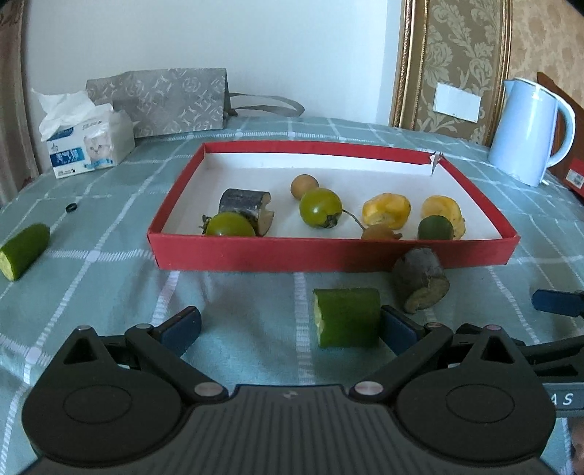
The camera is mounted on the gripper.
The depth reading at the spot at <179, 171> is 327 millimeters.
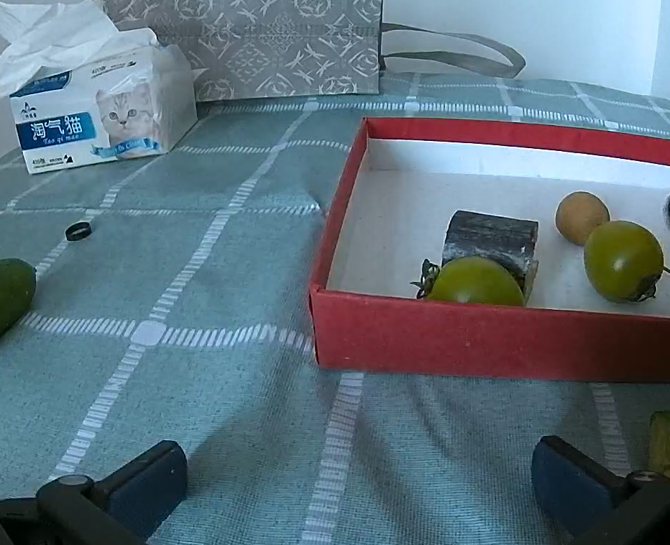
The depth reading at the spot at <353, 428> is 168 millimeters.
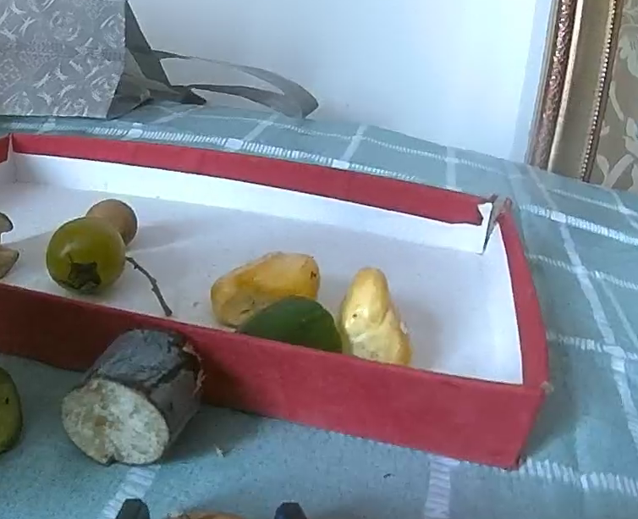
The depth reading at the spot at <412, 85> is 815 millimeters.
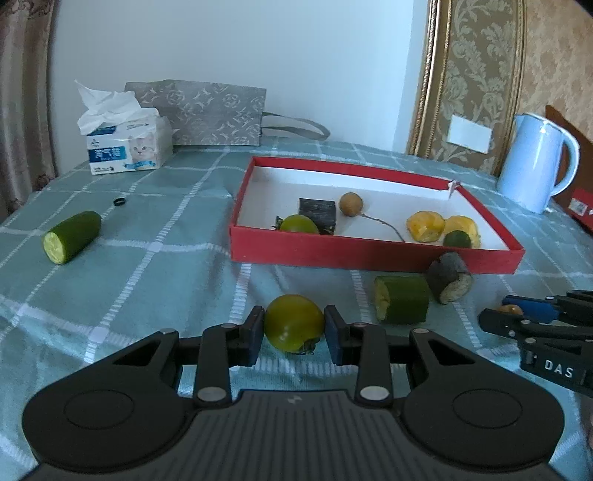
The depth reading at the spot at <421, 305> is 172 millimeters.
